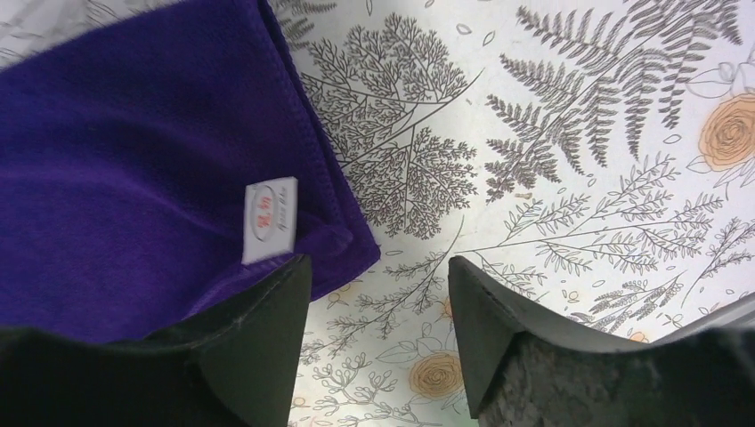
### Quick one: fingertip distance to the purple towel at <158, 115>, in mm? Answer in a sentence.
The purple towel at <158, 115> lies roughly 108mm from the fingertips.

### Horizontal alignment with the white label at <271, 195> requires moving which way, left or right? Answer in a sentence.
From the hand's current position, the white label at <271, 195> is to the left.

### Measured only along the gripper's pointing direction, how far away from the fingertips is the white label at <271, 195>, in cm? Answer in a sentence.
The remaining forward travel before the fingers are even with the white label at <271, 195> is 3.1cm.

